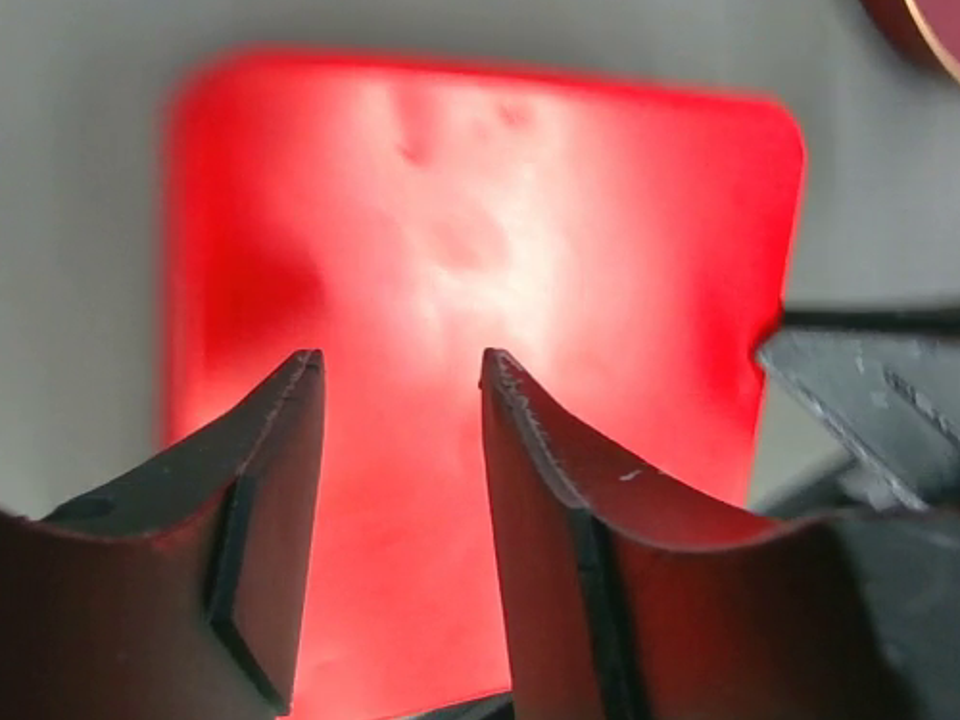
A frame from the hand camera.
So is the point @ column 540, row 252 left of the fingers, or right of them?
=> Right
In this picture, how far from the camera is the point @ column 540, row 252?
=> Approx. 7.7 inches
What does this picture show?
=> A close, blurry view past two dark gripper fingers of a shiny, flat object with rounded corners on a grey surface, with parts of other objects at the right edge.
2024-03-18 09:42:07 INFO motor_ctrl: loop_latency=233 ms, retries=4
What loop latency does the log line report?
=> 233 ms
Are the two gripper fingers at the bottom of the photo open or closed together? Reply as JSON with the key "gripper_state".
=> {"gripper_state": "open"}
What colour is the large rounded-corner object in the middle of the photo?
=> Bright red
